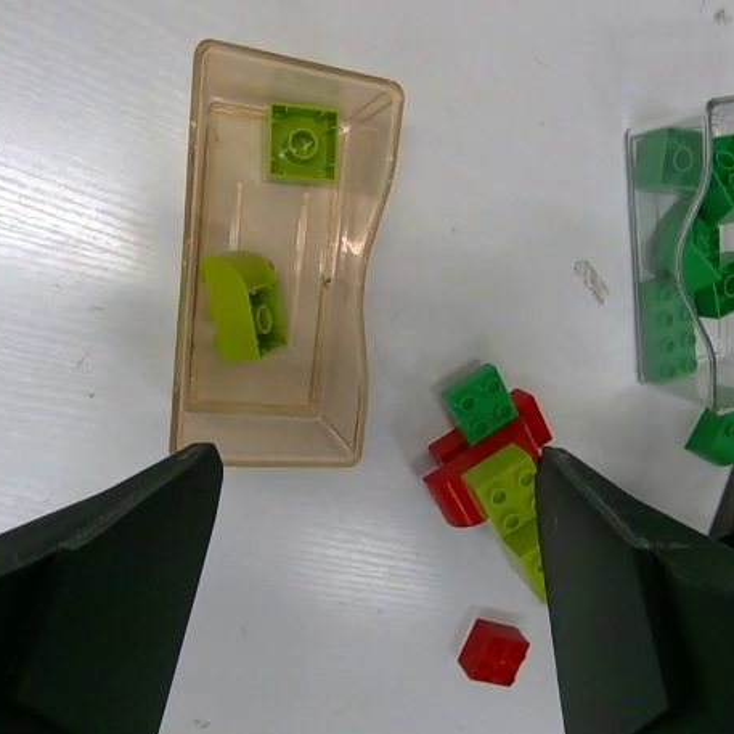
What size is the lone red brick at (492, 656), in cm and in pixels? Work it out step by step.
True span ≈ 3.6 cm
Opposite edges: (484, 681), (504, 623)
Span in the image = √((504 - 484)² + (681 - 623)²) = 61 px
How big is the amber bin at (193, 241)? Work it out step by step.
True span ≈ 16.0 cm
Opposite edges: (260, 466), (300, 60)
Span in the image = √((300 - 260)² + (466 - 60)²) = 408 px
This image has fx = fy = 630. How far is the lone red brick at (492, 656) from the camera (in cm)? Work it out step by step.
Distance from the camera = focal length × true span / span in the image = 630 × 3.6 / 61 = 37.2 cm
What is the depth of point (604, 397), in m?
0.391
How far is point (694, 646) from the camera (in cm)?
6.3
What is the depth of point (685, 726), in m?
0.069
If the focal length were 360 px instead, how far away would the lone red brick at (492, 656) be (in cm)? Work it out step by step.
Distance from the camera = focal length × true span / span in the image = 360 × 3.6 / 61 = 21.2 cm
